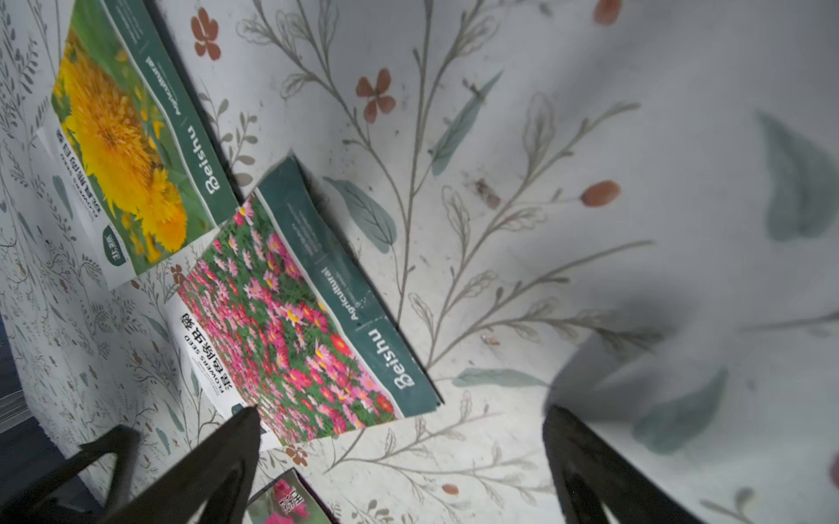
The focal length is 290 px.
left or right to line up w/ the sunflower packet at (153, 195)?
left
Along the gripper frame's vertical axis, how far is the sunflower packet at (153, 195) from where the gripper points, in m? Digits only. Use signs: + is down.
-0.042
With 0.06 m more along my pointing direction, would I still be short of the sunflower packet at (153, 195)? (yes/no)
yes
